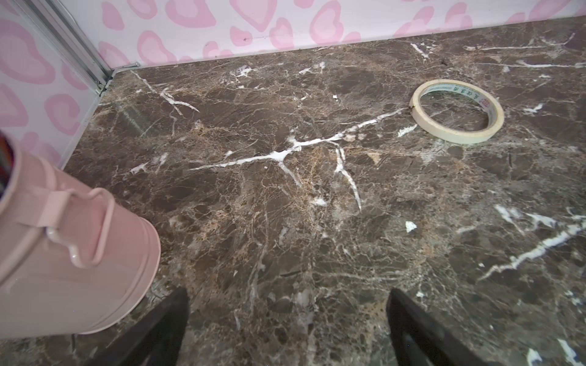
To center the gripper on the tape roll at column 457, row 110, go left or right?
right

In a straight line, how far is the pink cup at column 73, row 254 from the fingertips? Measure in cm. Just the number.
11.6

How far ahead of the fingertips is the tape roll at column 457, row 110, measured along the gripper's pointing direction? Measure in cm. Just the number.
19.3

